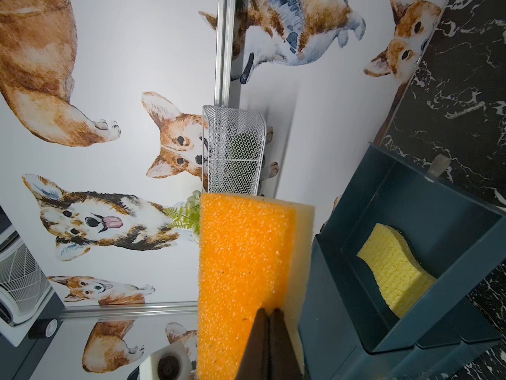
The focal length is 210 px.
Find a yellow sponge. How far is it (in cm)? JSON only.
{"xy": [404, 281], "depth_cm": 26.7}
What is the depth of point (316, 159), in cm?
61.1
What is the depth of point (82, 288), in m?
0.77
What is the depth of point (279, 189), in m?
0.66
